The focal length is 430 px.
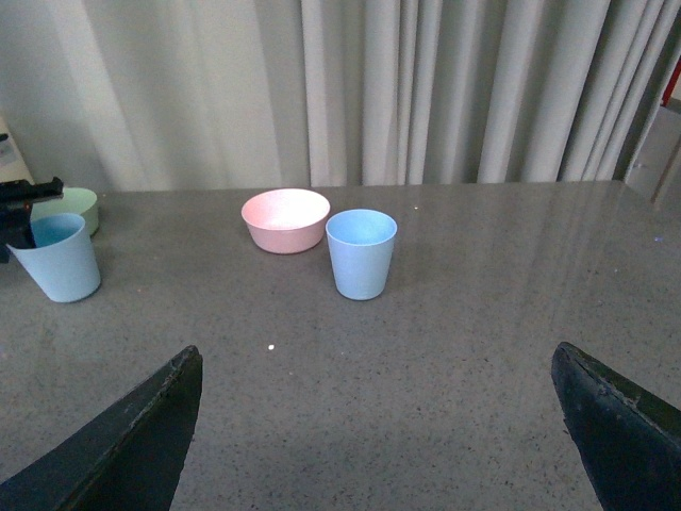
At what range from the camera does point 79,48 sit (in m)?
0.603

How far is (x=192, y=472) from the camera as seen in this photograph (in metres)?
0.315

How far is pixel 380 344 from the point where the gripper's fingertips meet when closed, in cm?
33.1

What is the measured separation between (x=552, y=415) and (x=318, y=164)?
1.718 ft

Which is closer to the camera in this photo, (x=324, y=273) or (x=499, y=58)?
(x=324, y=273)

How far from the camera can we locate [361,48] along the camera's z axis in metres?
0.637

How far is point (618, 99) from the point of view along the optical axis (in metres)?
0.657

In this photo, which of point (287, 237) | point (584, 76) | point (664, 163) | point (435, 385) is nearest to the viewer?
point (435, 385)

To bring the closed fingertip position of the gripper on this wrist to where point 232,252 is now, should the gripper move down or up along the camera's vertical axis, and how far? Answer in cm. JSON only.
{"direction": "up", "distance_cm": 3.3}

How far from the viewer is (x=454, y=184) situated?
75.1 centimetres

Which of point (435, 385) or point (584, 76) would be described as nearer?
point (435, 385)

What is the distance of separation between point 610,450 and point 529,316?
0.407m

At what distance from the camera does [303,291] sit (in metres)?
0.498

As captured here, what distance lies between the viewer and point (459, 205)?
682 mm

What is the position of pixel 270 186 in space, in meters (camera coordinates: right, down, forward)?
(-0.125, -0.131, 0.756)

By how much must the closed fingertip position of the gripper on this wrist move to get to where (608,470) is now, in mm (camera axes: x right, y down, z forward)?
(44, 19, -18)

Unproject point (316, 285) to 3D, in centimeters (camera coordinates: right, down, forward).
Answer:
(-2.9, 3.0, 50.6)

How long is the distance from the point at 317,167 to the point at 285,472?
52.5 centimetres

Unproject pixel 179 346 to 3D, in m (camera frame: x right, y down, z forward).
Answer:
(-0.162, 0.086, 0.422)

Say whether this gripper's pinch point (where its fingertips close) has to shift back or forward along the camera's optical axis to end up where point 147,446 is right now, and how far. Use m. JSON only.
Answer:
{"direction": "back", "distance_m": 0.025}

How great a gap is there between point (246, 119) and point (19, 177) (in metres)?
0.357

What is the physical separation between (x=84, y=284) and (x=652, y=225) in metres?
0.777

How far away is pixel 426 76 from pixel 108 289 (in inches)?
20.80

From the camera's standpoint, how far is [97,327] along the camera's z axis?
0.447 metres

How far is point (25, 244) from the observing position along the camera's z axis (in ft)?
1.442

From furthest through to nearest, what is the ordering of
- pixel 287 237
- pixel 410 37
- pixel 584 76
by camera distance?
1. pixel 584 76
2. pixel 410 37
3. pixel 287 237

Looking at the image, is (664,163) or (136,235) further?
(664,163)
